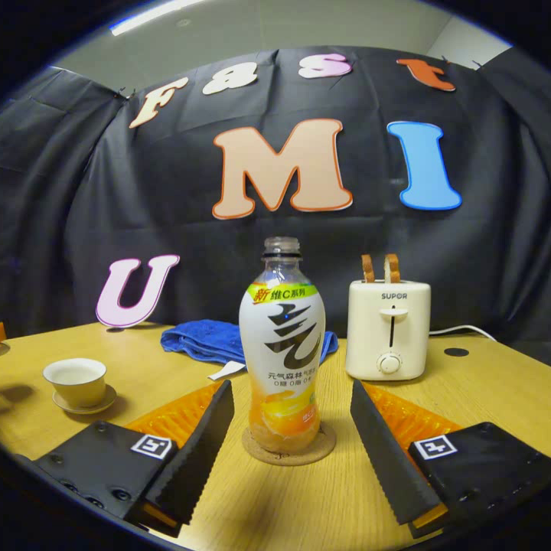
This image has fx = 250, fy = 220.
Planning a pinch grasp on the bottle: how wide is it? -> 5.9 centimeters
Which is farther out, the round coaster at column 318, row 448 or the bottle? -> The round coaster
